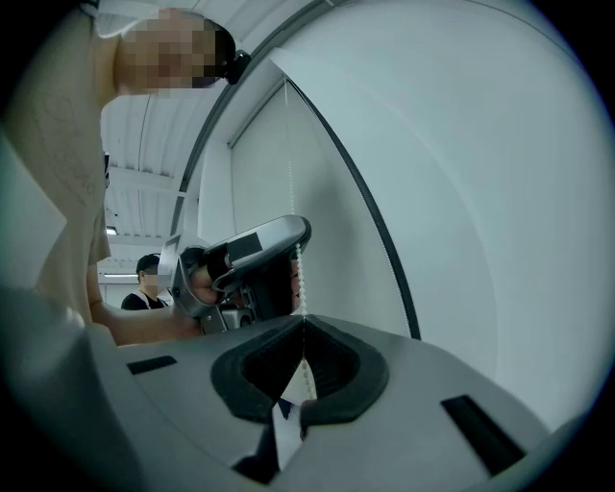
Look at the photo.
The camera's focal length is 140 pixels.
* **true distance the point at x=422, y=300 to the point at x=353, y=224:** 25.5 cm
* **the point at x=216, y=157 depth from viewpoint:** 95.4 cm
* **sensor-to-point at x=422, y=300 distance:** 26.2 cm
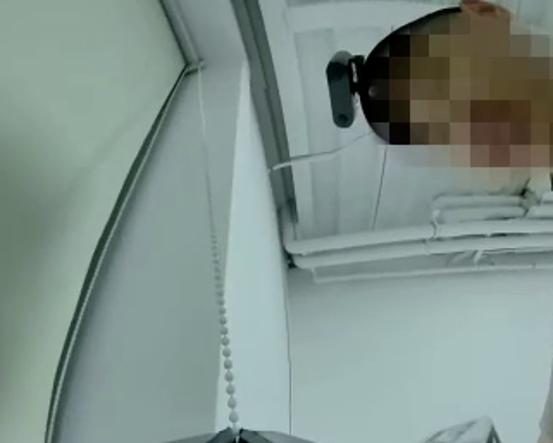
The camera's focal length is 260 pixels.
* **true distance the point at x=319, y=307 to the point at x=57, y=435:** 184.9 cm
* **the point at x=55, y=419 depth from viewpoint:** 16.3 cm
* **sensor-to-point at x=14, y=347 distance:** 17.0 cm
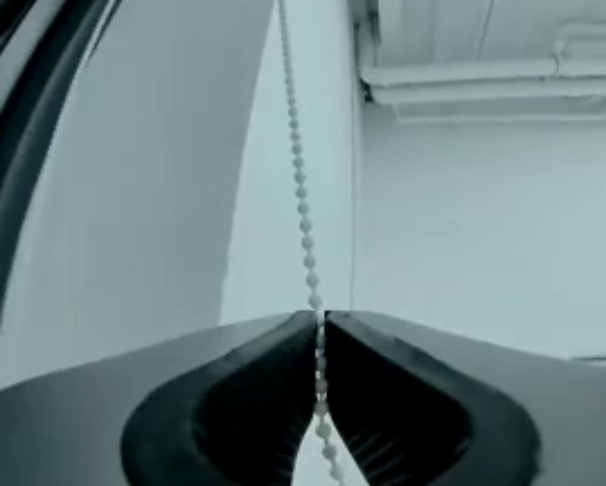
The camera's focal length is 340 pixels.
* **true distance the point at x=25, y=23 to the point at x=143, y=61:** 15.4 cm
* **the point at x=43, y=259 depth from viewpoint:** 27.0 cm
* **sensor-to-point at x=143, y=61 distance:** 30.1 cm
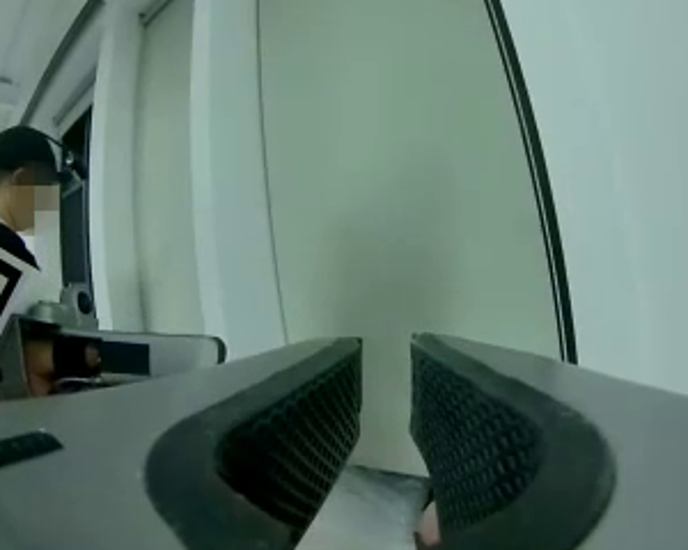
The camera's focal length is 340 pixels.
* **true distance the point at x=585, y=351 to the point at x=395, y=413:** 54.0 cm
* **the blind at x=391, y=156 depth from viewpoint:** 78.1 cm
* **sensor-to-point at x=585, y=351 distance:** 45.7 cm
